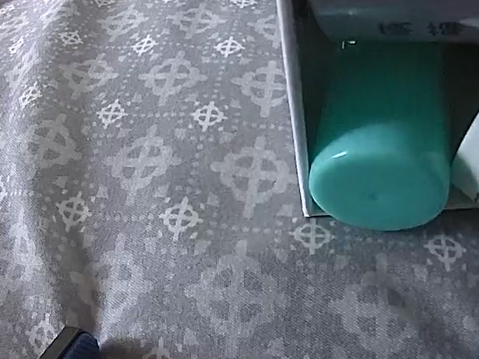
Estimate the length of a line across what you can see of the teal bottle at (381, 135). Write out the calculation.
Actual span ≈ 3.0 cm
Edge pixels: (315, 134), (451, 138)
Apparent span = √((451 - 315)² + (138 - 134)²) = 136 px
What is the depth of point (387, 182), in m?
0.098
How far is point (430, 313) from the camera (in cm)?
10.9
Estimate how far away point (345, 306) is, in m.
0.111
